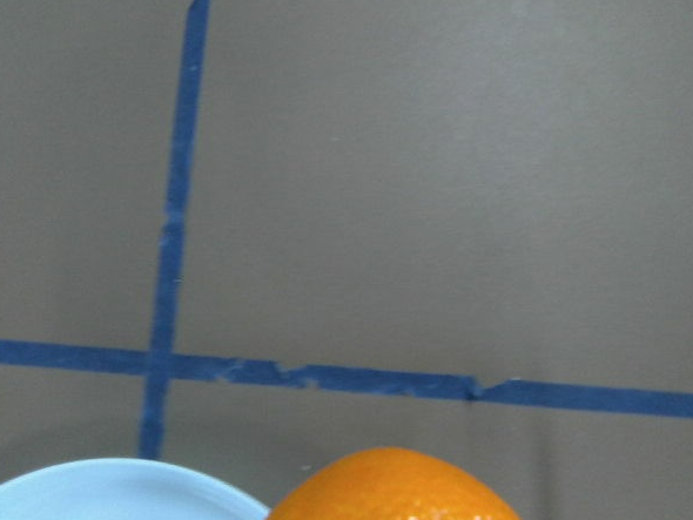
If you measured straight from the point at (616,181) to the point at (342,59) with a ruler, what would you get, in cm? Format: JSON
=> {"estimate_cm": 12.8}
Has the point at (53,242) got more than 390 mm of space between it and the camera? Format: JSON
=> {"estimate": false}
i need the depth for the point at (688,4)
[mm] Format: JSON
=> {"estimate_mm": 245}
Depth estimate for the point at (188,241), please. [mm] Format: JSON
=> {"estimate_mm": 221}
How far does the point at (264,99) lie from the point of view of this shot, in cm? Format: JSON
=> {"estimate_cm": 23.3}
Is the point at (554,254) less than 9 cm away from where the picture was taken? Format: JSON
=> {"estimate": false}
